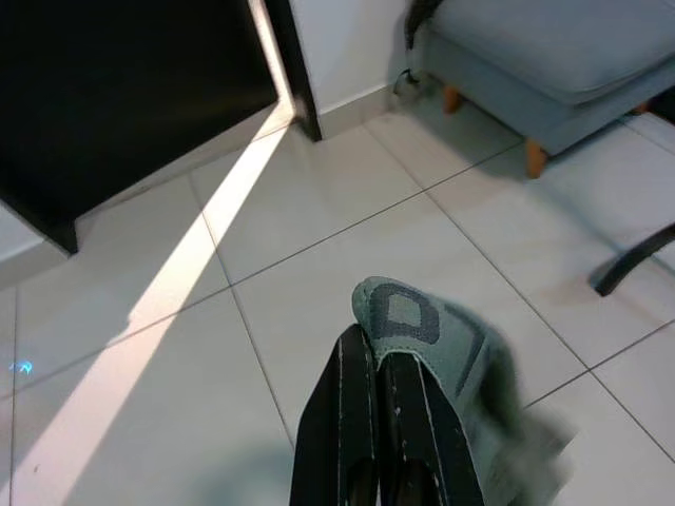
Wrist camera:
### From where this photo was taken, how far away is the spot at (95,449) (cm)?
87.8cm

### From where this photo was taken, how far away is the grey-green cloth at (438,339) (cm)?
11.0cm

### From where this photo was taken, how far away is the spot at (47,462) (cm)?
88.1cm

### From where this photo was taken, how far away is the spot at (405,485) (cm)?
6.7cm

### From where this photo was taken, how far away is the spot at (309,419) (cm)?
7.7cm

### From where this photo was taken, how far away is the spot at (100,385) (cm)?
96.5cm

